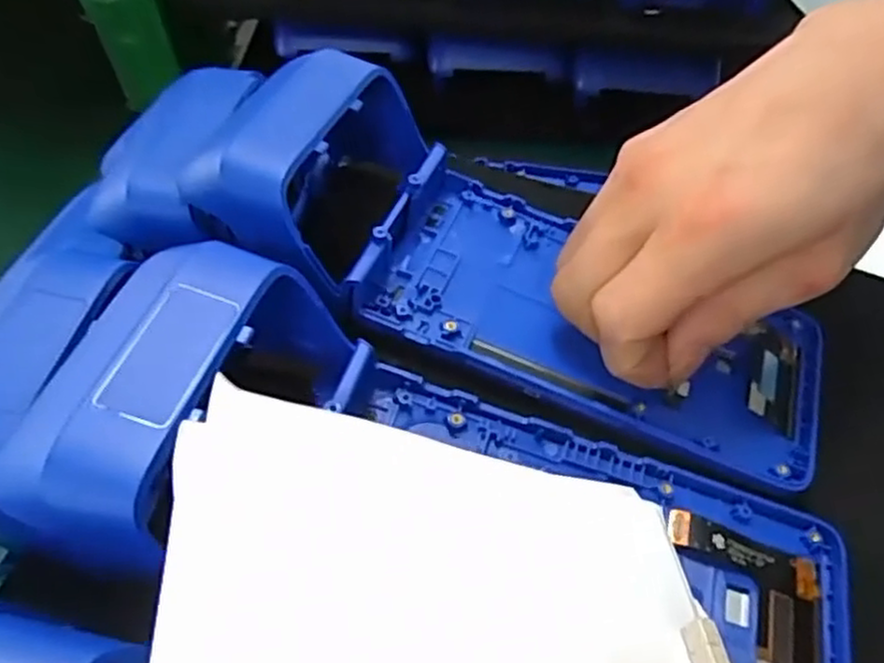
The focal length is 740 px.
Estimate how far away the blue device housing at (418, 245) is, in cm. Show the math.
Opposite edges: (109, 148), (818, 415)
Real span: about 26.9 cm
Apparent span = sqrt((818 - 109)^2 + (415 - 148)^2) = 758 px
Depth = focal length * real span / apparent span = 740 * 26.9 / 758 = 26.3 cm
